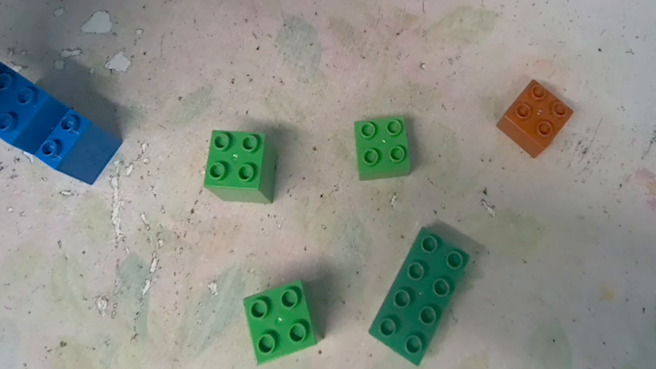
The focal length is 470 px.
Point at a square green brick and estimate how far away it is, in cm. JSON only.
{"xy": [280, 321], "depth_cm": 24.2}
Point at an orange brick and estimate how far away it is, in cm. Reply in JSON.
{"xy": [537, 114], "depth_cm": 29.0}
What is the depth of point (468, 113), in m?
0.31
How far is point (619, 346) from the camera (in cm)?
27.0
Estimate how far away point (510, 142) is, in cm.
30.6
